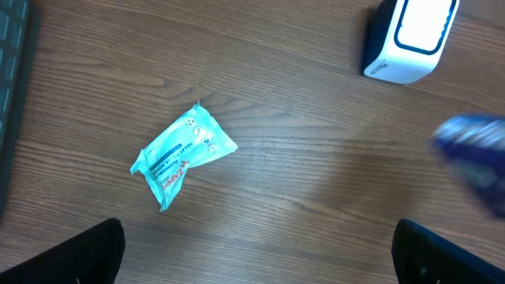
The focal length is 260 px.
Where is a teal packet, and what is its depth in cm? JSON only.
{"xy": [193, 142], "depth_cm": 32.9}
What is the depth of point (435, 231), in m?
0.406
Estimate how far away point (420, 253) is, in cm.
7.7
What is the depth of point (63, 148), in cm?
32.5
